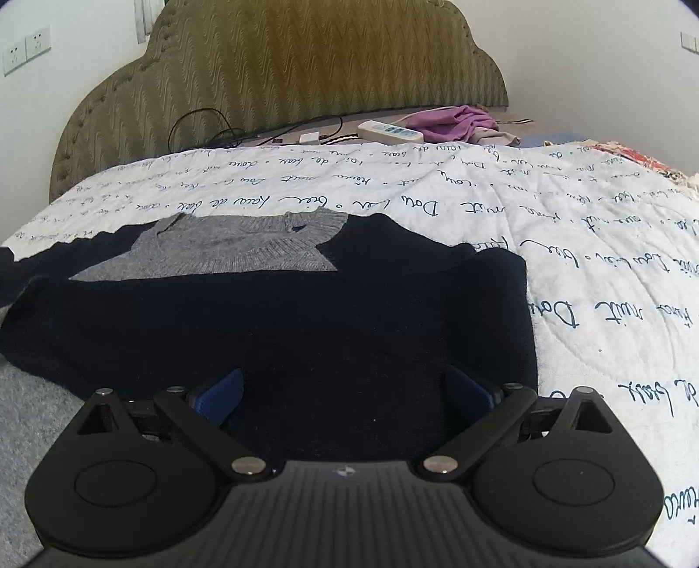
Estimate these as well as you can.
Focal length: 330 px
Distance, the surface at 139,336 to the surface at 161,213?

about 22.1 centimeters

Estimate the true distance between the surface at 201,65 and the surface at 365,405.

about 97.8 centimeters

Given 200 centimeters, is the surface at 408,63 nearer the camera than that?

yes

